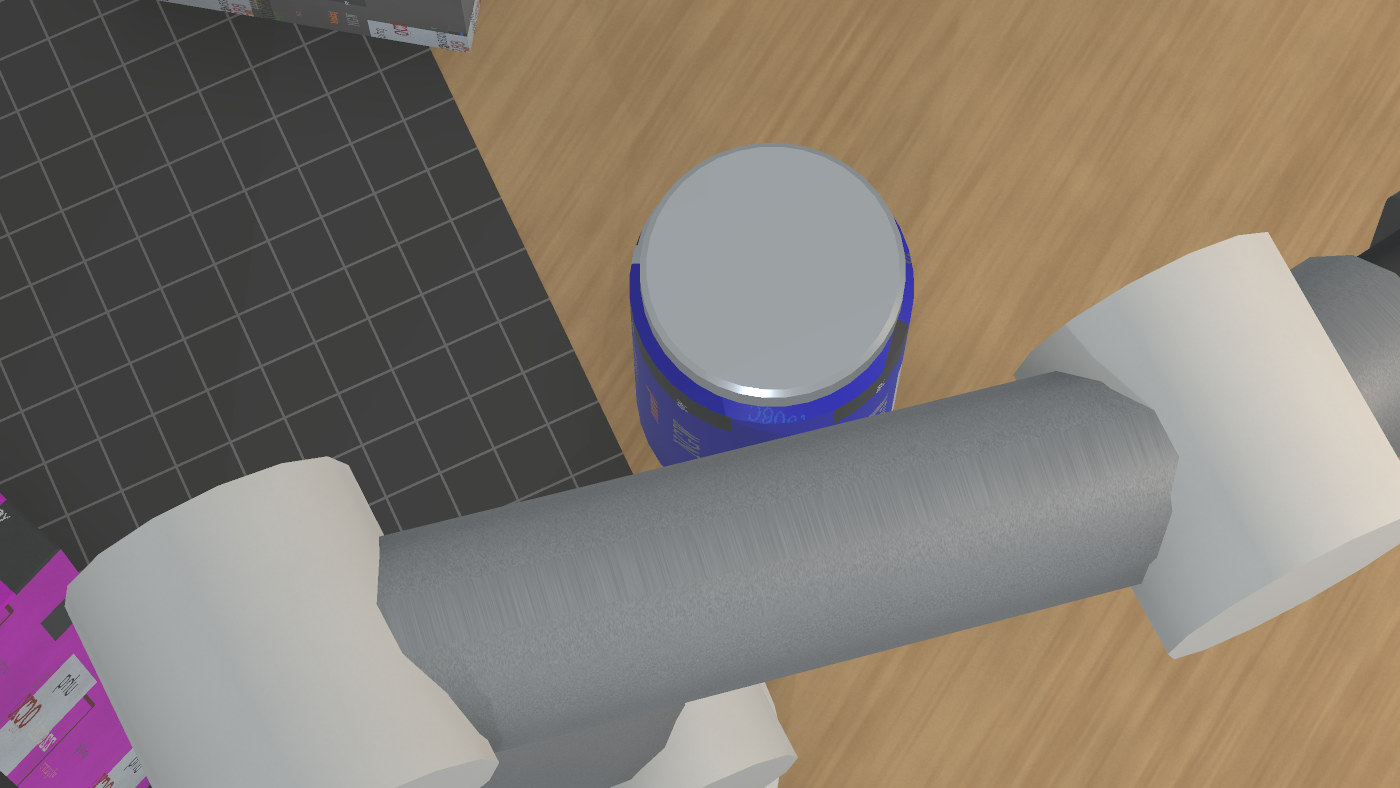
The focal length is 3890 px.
Q: Of point <319, 56> and the jar at <766, 302>, which has the smaller depth?
a) the jar at <766, 302> b) point <319, 56>
A: a
Q: Point <664, 710> — depth?
a) 0.7 m b) 1.1 m
A: b
Q: Find the distance between point <638, 603> and the camera.
a) 0.6 m b) 0.3 m c) 0.9 m d) 1.5 m
A: c
Q: I want to know how far point <728, 438> is from the camera.
a) 0.2 m b) 0.7 m c) 0.4 m d) 1.2 m
A: d
